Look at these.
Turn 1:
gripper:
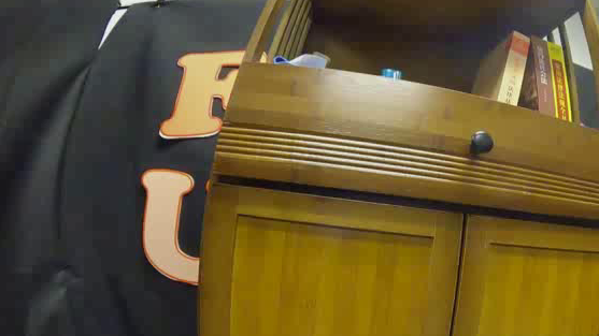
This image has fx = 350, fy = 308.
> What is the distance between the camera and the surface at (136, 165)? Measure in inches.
36.2 in.
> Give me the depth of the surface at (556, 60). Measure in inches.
21.7 in.
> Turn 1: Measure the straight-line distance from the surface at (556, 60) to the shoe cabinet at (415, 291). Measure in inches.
24.9 in.
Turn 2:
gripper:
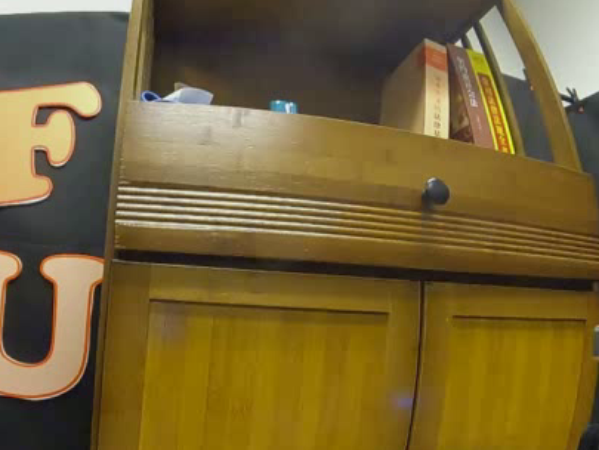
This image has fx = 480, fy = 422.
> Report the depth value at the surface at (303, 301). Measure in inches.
15.5 in.
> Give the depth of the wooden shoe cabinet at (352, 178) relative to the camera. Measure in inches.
17.1 in.
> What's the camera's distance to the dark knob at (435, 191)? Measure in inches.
17.3 in.
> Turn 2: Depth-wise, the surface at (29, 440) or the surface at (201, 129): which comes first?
The surface at (201, 129).
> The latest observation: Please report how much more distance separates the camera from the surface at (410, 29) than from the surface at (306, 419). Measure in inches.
19.3 in.
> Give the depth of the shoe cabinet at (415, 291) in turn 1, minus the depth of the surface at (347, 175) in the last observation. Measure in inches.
-4.1 in.
